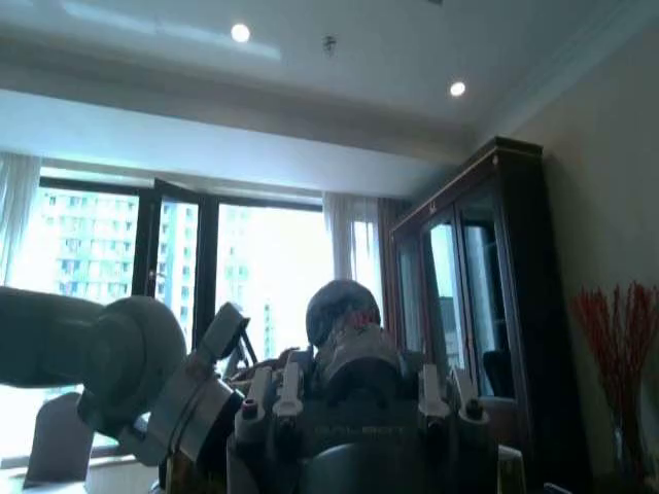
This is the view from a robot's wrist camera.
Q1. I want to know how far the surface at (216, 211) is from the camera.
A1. About 285 centimeters.

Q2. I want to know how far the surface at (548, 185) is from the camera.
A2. About 183 centimeters.

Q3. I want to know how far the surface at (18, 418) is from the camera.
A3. About 230 centimeters.

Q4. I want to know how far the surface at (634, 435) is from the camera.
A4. About 130 centimeters.

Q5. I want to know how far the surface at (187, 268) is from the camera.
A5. About 272 centimeters.

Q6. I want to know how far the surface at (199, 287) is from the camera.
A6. About 273 centimeters.

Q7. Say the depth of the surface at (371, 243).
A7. About 304 centimeters.

